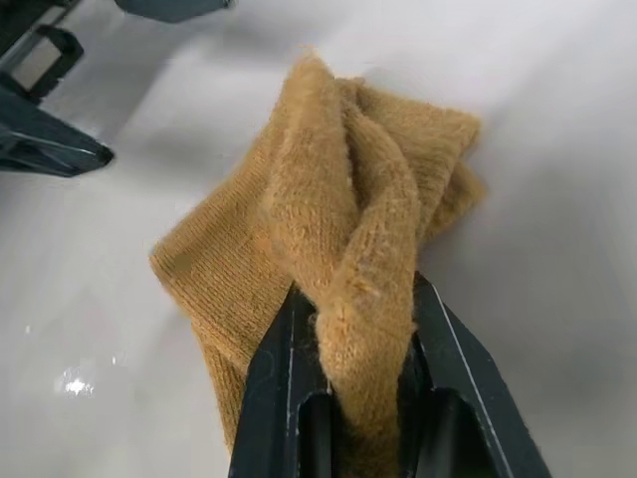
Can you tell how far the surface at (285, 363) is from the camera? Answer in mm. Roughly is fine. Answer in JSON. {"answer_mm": 61}
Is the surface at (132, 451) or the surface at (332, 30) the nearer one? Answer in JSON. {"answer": "surface at (132, 451)"}
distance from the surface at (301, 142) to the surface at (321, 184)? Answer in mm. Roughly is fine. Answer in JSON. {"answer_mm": 10}
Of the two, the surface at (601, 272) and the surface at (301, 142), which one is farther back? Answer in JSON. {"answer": "surface at (601, 272)"}
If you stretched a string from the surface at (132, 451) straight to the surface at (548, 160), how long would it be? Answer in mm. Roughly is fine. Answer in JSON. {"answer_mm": 152}
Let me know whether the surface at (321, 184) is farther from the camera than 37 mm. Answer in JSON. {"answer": true}
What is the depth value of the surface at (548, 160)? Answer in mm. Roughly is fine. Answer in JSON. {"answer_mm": 108}
